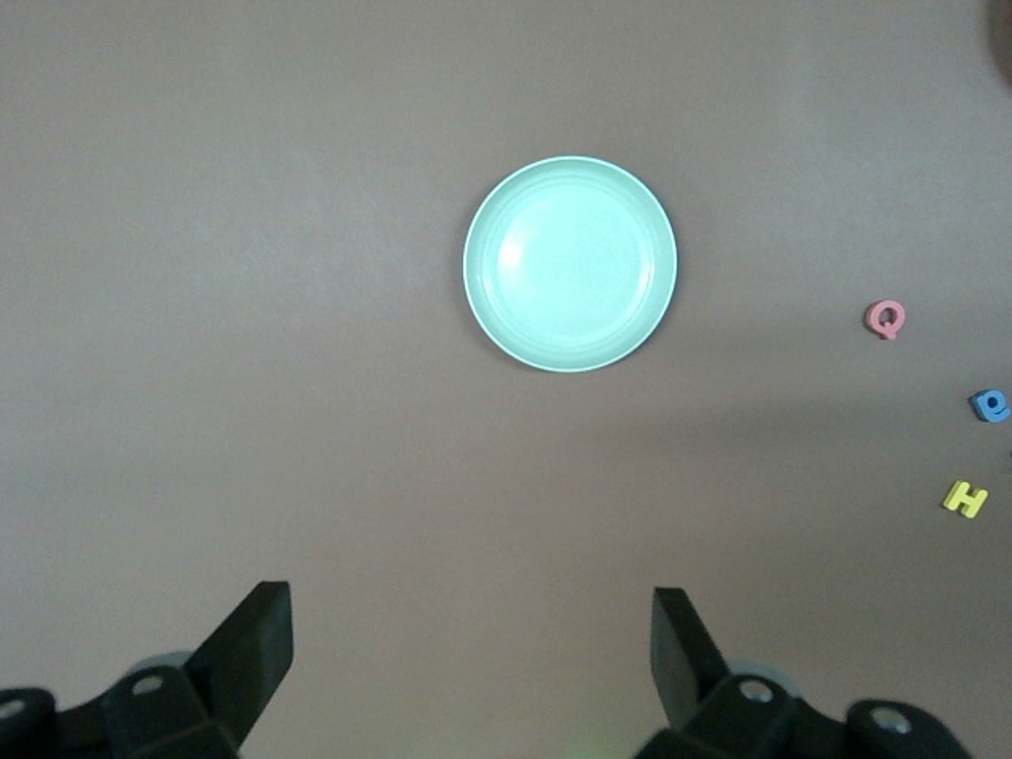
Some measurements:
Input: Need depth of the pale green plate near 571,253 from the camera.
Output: The pale green plate near 571,253 sits 59.2 cm from the camera.
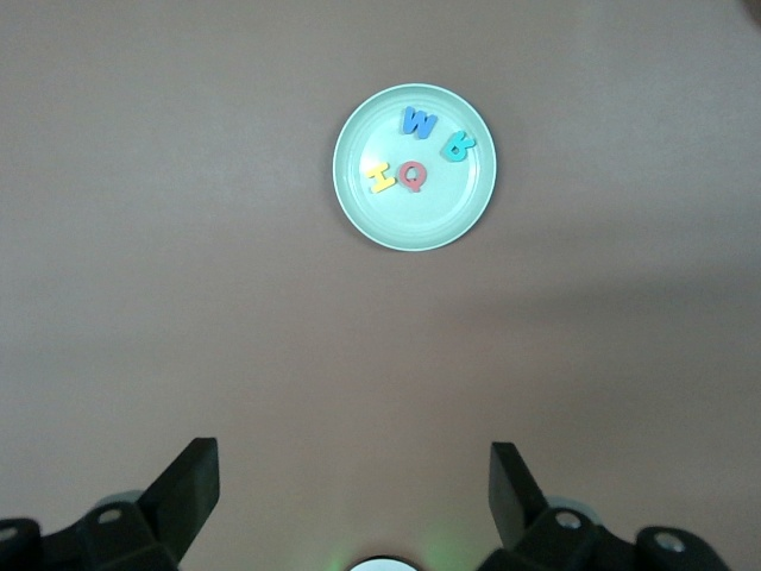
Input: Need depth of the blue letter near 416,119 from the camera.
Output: The blue letter near 416,119 sits 56.6 cm from the camera.
